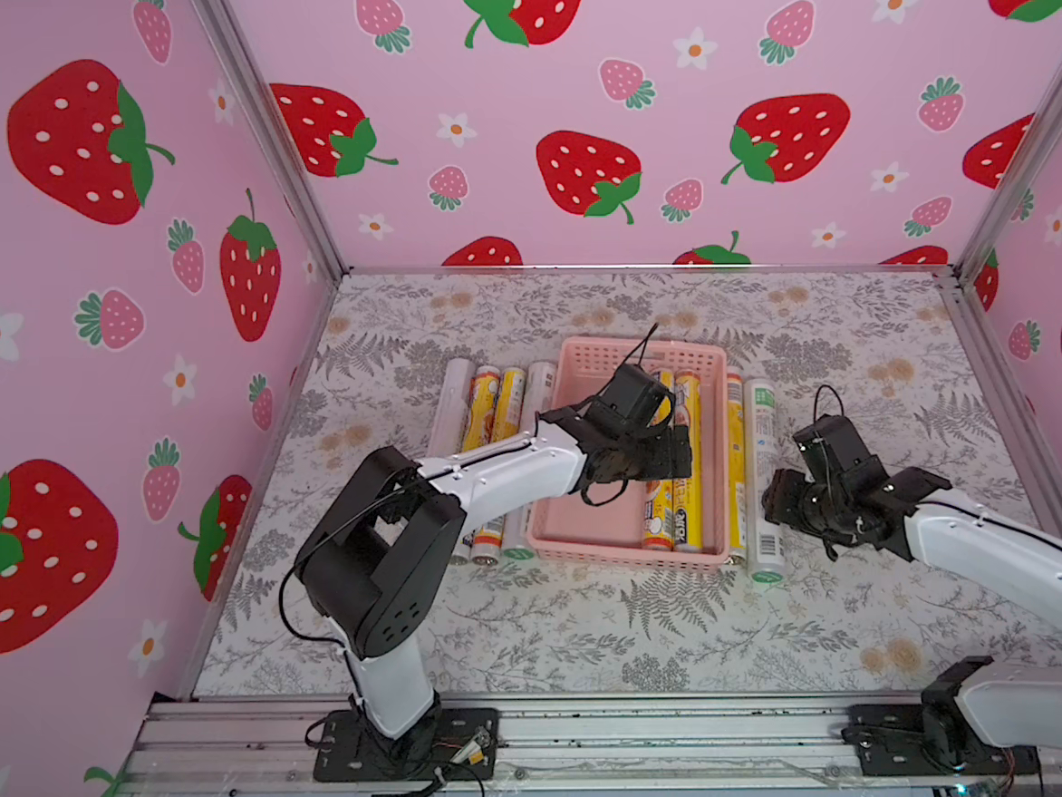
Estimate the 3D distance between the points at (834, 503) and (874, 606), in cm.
23.7
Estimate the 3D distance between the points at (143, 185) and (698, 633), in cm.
85.9
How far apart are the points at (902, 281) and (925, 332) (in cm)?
12.4
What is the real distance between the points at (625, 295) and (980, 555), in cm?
76.1
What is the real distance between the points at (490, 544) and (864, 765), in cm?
50.6
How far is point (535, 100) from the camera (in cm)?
101.8
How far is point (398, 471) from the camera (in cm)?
50.2
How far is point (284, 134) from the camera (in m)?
1.03
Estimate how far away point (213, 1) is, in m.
0.86
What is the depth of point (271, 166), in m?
1.05
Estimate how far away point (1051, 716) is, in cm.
54.2
